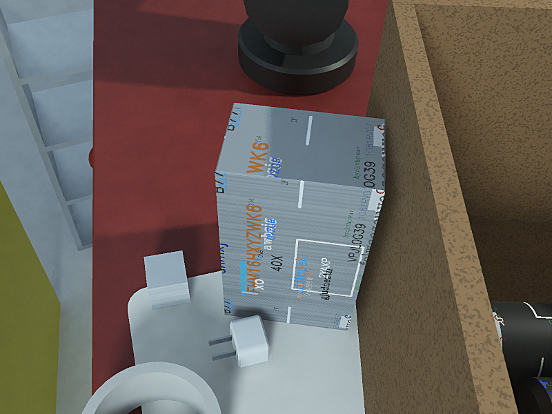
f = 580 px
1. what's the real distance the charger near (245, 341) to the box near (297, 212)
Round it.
Somewhere around 0.12 m.
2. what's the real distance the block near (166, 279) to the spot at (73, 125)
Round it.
Somewhere around 0.96 m.
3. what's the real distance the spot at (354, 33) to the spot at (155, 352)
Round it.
Somewhere around 0.43 m.
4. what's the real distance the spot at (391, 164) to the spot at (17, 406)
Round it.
Somewhere around 0.93 m.
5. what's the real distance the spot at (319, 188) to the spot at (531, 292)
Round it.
Somewhere around 0.26 m.
